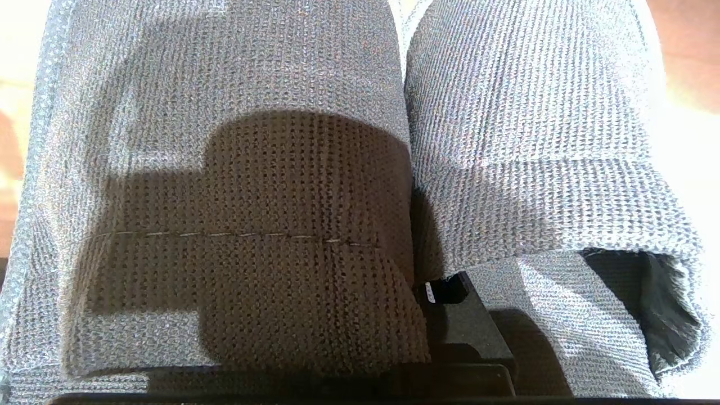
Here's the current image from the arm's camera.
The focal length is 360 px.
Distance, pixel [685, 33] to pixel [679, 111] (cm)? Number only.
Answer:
10.4
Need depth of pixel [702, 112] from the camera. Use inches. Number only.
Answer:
20.1
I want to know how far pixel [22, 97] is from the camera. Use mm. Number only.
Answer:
490
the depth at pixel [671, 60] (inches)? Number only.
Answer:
19.5
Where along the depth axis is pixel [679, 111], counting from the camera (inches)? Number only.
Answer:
20.1
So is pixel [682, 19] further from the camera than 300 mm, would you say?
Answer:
Yes
